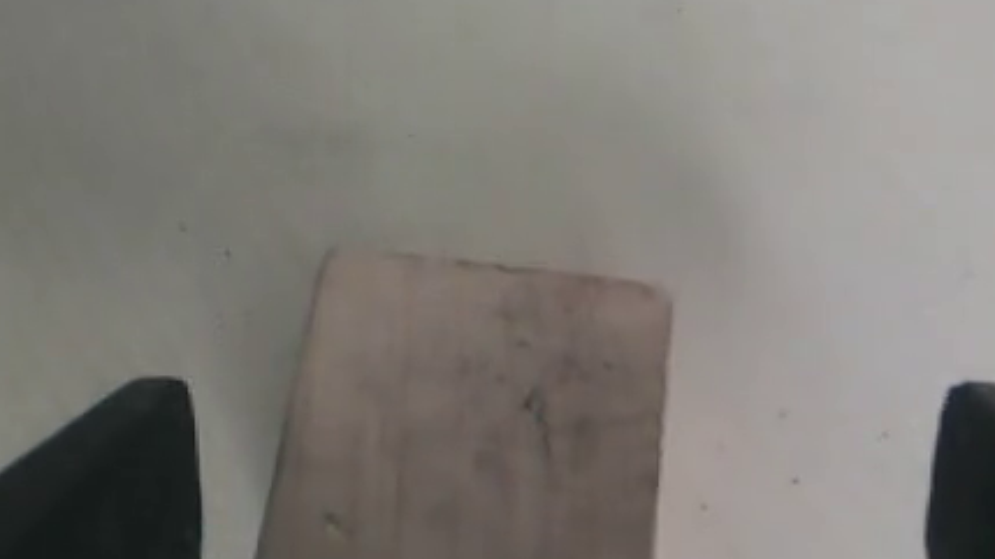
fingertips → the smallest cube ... 0.010 metres.
